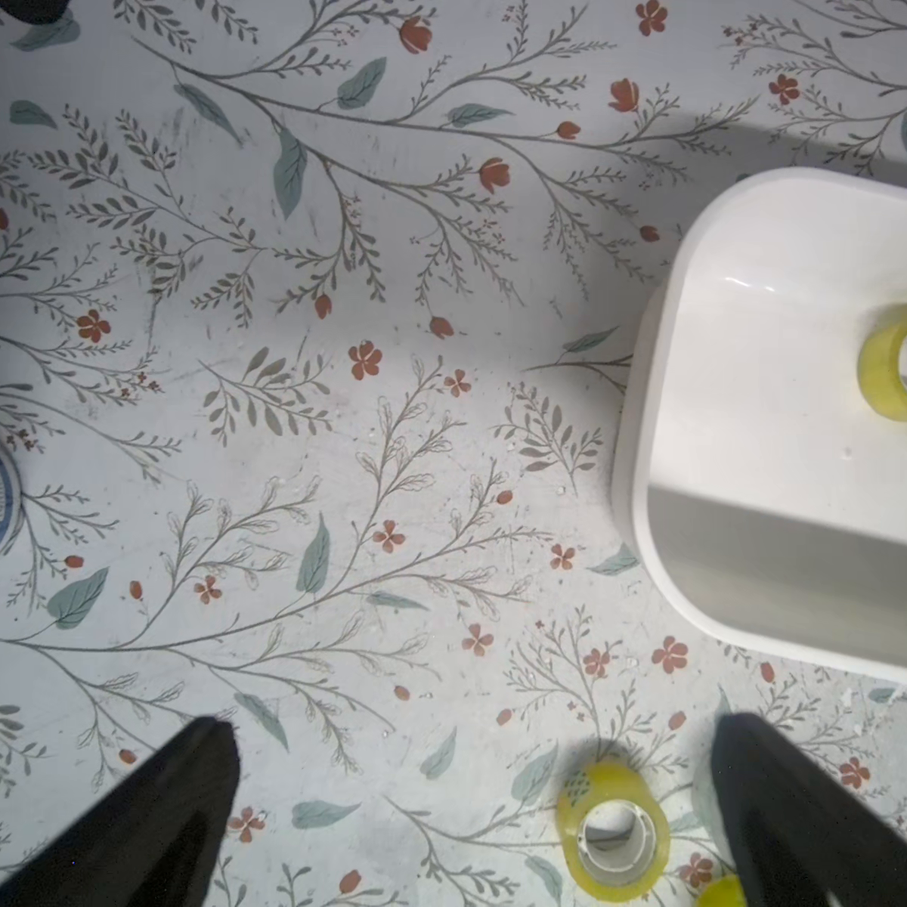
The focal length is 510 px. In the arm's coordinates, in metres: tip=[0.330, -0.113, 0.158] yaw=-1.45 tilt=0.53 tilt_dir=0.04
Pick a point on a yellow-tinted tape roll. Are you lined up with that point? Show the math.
Yellow-tinted tape roll: at (617, 871)
Spot straight below the gripper: (454, 583)
Gap right in the picture ≈ 0.075 m
Gap up in the picture ≈ -0.121 m
Picture right, in the arm's axes = (cos(yaw), sin(yaw)) = (cos(-1.45), sin(-1.45)) = (0.121, -0.993)
Picture up, in the arm's axes = (-sin(yaw), cos(yaw)) = (0.993, 0.121)
Move = gap right × picture right + gap up × picture up = 0.075 × (0.121, -0.993) + (-0.121) × (0.993, 0.121) = (-0.111, -0.089) m
Target = tip + move = (0.330, -0.113) + (-0.111, -0.089) = (0.219, -0.202) m
Length of the move = √((-0.111)² + (-0.089)²) = 0.142 m
Lined up (within 0.02 m)? 0.142 ≥ 0.02, so no
